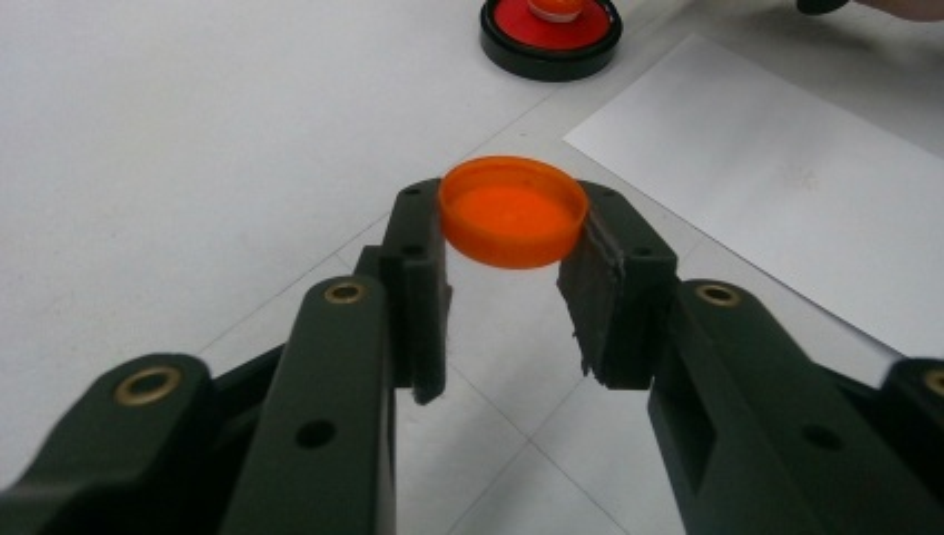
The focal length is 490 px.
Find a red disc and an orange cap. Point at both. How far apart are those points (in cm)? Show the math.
Red disc: pixel (553, 36), depth ≈ 22.5 cm
Orange cap: pixel (513, 203), depth ≈ 10.8 cm
Gap across the image ≈ 9.8 cm
Depth gap = 22.5 - 10.8 = 11.7 cm
Straight-line distance = √(gap across the image² + depth gap²) = √(9.8² + 11.7²) = 15.3 cm
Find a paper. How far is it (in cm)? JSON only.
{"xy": [811, 190], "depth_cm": 19.4}
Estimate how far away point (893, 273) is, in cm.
17.3
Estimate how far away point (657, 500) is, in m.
0.132
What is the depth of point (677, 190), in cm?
19.2
